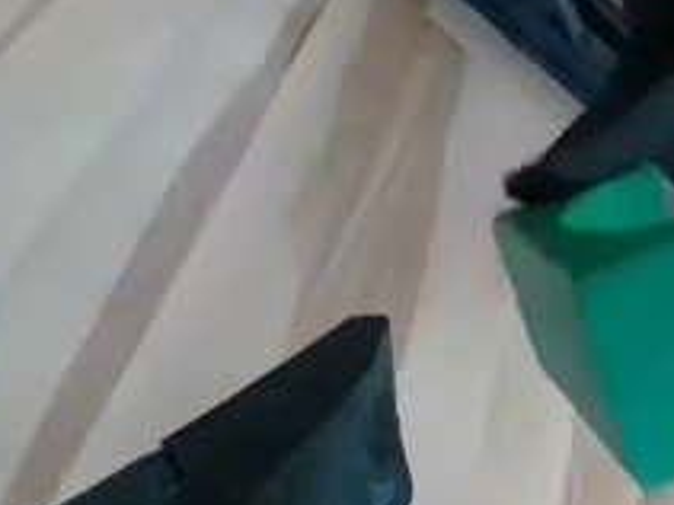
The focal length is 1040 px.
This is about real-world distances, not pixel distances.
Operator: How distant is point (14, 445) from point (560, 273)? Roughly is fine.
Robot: roughly 203 millimeters
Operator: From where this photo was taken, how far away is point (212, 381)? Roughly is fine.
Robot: roughly 346 millimeters
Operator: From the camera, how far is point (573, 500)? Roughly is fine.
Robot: roughly 418 millimeters
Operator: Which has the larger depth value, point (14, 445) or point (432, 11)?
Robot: point (432, 11)
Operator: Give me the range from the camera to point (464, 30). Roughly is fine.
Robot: roughly 509 millimeters
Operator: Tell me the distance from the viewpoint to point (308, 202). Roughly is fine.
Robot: roughly 402 millimeters
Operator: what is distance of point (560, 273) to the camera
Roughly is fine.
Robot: roughly 145 millimeters
